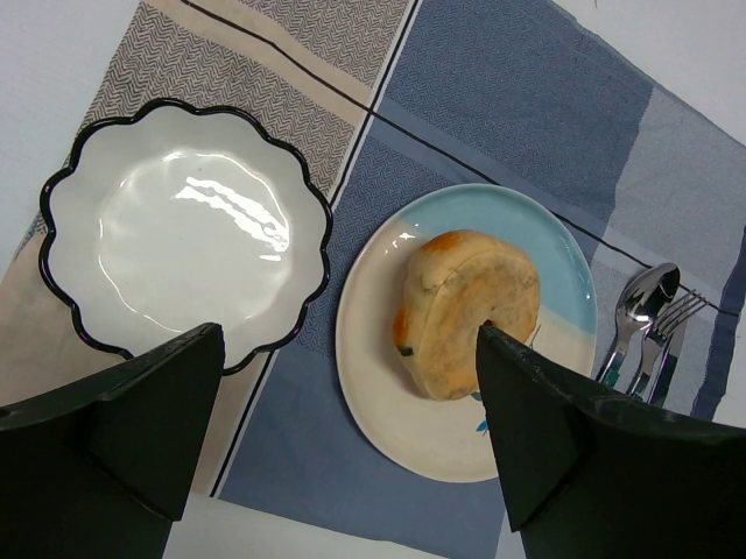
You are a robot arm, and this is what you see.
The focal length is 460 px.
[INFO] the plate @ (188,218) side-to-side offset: 0.096 m left
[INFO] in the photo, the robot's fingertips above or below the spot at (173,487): Above
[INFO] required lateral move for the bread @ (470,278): Right
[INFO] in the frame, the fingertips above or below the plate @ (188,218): Below
